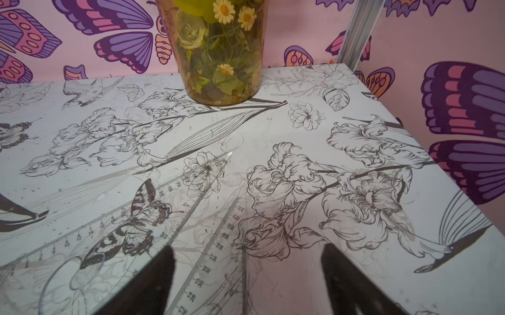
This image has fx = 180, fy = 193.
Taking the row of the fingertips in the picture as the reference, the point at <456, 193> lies above it.
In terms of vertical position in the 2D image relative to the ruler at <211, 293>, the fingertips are further up.
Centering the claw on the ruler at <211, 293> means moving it 1.2 inches to the left and 2.9 inches down.
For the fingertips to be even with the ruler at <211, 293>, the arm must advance 0.8 inches.
